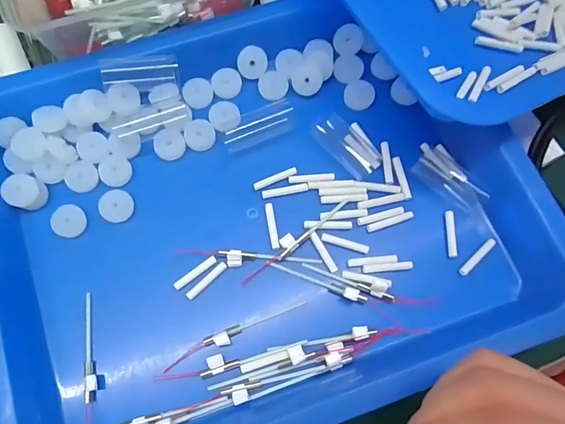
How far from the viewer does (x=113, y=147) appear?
27.8 centimetres

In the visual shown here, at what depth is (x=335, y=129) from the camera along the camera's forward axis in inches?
11.55

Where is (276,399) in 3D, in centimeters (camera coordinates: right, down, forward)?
(-0.3, 10.7, 22.9)

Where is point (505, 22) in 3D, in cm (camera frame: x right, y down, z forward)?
(14.6, -12.3, 29.6)

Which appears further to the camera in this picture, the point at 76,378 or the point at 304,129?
the point at 304,129

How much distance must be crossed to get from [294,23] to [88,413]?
0.959ft

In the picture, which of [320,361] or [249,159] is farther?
[249,159]

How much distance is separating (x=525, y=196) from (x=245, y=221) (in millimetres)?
169

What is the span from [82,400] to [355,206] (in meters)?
0.20

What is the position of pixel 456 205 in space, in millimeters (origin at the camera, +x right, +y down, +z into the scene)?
(111, -3, 276)

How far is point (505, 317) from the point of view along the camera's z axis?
0.804ft

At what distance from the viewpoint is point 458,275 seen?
0.859 ft

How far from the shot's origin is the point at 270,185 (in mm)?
276

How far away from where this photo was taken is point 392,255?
262mm

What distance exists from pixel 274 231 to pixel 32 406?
0.17 metres

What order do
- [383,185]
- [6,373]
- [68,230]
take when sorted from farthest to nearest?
[383,185] > [68,230] > [6,373]

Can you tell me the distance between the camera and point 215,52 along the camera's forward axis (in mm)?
301

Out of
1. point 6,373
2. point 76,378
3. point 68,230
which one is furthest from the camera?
point 68,230

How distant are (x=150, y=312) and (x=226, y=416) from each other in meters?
0.07

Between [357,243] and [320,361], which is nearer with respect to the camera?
[320,361]

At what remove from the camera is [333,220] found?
0.27 m

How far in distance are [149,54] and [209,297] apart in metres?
0.17

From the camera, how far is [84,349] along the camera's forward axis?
0.23 metres
